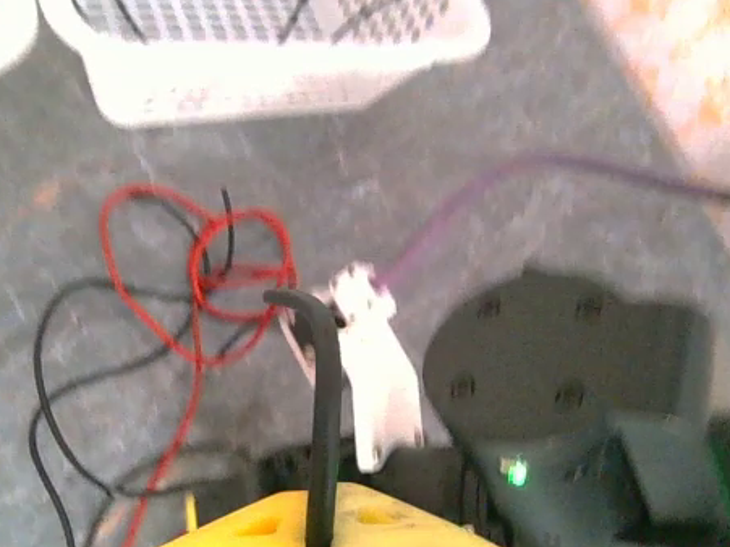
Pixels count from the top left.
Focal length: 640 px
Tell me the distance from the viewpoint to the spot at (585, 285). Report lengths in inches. Roughly 6.8 inches from the viewpoint.
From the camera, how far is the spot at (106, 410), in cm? Depth: 31.1 centimeters.
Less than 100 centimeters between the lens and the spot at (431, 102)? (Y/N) Y.
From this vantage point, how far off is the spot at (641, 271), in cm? The camera is 53.9 centimeters from the spot at (641, 271).
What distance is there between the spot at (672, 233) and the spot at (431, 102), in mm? About 249 millimeters, straight-line.
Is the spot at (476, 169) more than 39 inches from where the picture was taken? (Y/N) N.
